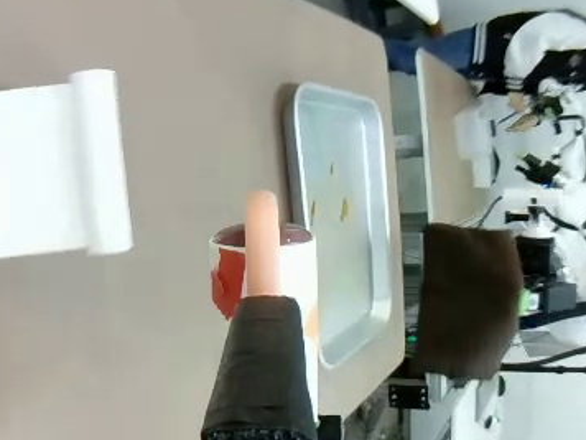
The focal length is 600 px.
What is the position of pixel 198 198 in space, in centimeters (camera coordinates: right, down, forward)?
(-8.8, -2.1, 55.6)

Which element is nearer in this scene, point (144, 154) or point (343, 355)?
point (144, 154)

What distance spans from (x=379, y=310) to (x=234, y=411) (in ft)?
2.897

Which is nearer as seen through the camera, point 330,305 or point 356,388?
point 330,305

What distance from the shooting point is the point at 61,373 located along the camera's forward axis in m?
0.397

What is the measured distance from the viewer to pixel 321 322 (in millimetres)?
783

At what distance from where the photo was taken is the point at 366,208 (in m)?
0.939

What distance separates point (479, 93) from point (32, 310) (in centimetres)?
284.8

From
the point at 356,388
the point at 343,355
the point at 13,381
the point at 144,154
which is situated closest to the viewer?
the point at 13,381

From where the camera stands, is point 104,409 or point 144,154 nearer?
point 104,409

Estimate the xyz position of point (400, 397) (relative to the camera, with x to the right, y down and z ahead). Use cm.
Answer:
(43.1, 68.3, 223.8)

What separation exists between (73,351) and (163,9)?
1.034ft

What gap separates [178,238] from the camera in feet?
1.726

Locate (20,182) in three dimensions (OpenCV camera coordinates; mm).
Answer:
(-161, -25, 329)

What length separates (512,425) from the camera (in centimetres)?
351.5

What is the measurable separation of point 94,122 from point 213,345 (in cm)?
30.0

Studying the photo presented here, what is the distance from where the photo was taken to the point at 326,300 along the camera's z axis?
0.797 metres

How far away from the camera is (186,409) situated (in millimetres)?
524

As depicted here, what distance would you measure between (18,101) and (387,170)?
2.457ft

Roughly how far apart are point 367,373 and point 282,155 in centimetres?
41.1

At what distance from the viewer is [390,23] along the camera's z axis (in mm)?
3639

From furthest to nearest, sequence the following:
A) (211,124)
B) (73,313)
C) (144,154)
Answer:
(211,124) > (144,154) > (73,313)

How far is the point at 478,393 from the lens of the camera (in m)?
2.384
